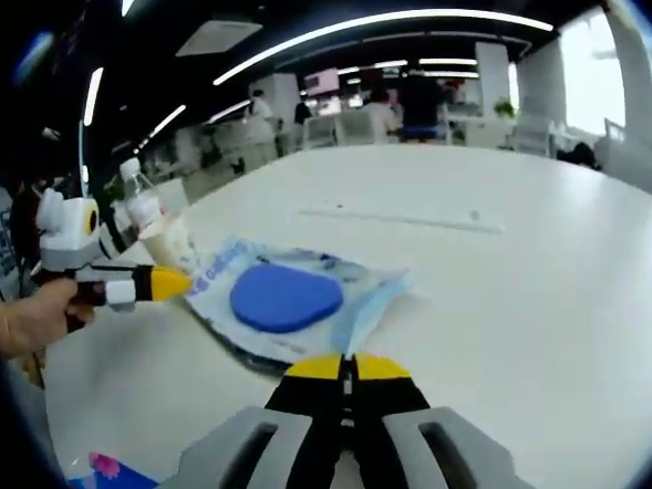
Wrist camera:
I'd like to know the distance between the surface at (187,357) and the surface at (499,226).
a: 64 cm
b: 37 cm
b
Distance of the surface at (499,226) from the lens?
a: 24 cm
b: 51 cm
a
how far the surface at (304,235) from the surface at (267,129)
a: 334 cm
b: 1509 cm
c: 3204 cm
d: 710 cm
a
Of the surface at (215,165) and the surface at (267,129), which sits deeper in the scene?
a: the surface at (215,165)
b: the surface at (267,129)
a
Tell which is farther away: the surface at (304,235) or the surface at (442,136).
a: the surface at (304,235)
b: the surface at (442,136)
b
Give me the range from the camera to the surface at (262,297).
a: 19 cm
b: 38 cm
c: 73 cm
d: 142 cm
a
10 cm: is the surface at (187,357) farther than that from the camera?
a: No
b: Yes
b
